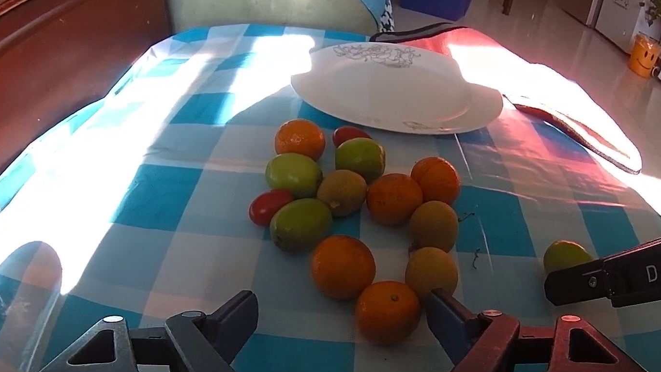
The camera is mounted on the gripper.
Which is closest to the camera between the orange fruit located at [342, 262] and the green fruit located at [293, 173]?
Answer: Should be the orange fruit.
Determine the physical width of the green fruit located at [293, 173].
Answer: Around 24 mm across.
What's the real length of the green fruit located at [293, 173], longest dimension?
Answer: Approximately 35 mm.
